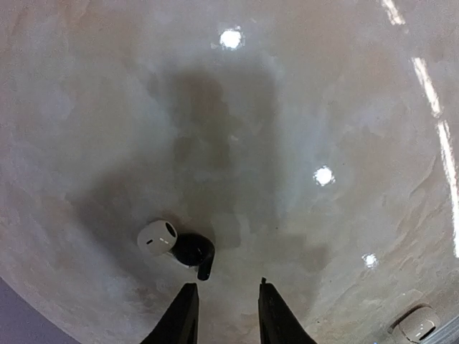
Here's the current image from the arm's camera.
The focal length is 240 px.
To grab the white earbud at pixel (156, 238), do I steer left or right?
left
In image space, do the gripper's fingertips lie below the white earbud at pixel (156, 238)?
yes
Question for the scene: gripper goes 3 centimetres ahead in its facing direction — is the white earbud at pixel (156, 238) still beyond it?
no
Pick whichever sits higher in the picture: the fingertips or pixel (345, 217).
pixel (345, 217)
